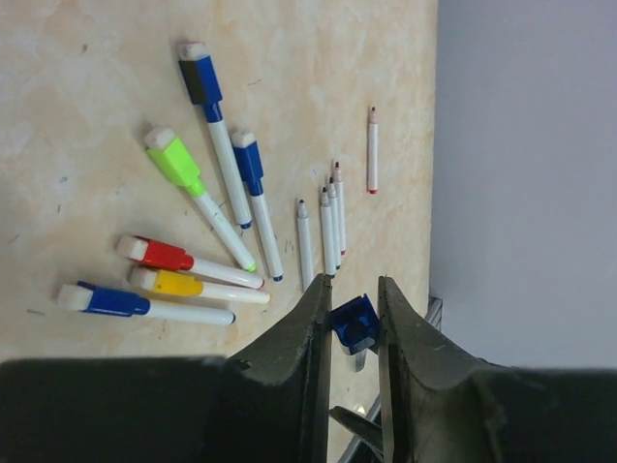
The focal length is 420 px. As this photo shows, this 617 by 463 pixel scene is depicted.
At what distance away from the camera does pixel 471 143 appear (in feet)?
2.05

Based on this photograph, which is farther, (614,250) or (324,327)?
(614,250)

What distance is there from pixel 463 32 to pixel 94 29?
0.53m

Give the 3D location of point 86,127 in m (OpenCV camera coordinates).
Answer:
(-0.094, -0.044, 0.188)

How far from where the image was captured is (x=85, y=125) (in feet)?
0.62

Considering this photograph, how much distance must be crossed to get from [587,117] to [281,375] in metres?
0.62

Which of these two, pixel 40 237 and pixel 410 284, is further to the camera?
pixel 410 284

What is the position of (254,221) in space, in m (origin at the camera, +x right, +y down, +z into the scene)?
(-0.036, -0.007, 0.288)

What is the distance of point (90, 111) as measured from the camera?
7.41 inches

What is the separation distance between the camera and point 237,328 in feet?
0.97

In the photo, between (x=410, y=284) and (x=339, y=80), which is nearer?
(x=339, y=80)

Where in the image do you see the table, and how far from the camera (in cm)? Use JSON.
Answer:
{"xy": [35, 96], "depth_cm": 17.1}

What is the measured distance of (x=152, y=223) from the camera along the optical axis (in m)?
0.22

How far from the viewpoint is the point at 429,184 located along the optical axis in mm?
601

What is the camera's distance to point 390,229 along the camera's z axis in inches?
19.86

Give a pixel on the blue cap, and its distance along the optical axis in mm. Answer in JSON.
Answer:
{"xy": [354, 324], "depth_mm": 144}

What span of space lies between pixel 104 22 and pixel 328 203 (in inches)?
8.32

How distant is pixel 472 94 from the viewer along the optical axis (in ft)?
1.95

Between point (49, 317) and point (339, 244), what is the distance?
24.3 cm
